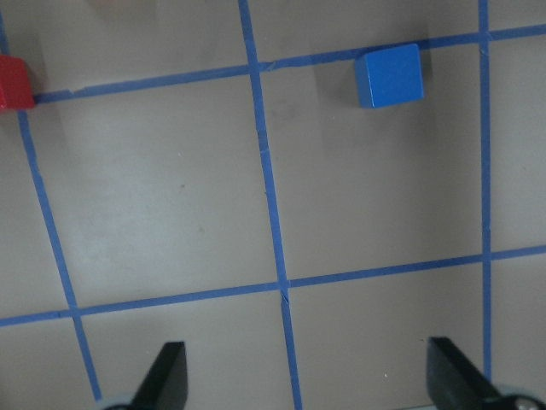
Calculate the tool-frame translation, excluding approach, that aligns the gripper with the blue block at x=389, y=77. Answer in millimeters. Move 92 mm right and 156 mm up.
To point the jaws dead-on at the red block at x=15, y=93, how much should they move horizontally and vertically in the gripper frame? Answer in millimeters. Move the gripper 262 mm left and 145 mm up.
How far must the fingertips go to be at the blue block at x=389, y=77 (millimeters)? The gap is 283 mm.
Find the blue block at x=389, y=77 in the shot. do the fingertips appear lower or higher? In the shot, the fingertips appear lower than the blue block at x=389, y=77.
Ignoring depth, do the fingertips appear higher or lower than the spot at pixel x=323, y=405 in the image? In the image, the fingertips appear higher than the spot at pixel x=323, y=405.
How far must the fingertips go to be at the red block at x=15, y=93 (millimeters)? The gap is 379 mm.
